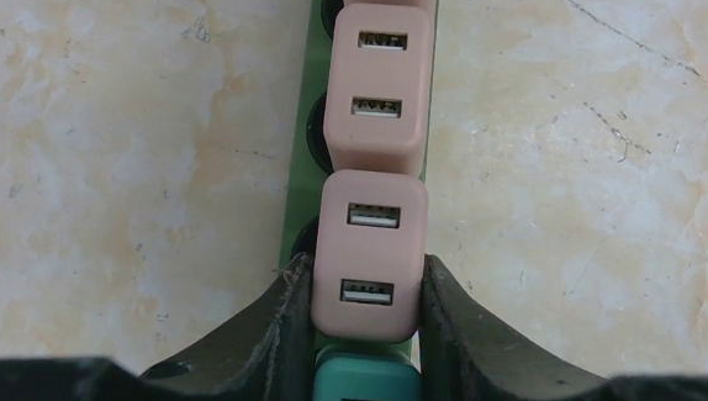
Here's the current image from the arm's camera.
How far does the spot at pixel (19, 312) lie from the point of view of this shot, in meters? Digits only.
0.201
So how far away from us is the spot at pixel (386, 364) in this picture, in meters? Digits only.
0.119
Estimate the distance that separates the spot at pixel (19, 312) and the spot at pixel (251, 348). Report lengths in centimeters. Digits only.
16.1
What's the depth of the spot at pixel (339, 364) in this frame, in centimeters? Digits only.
11.9
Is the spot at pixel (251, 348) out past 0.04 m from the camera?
yes
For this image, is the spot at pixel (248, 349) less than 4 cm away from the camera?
no
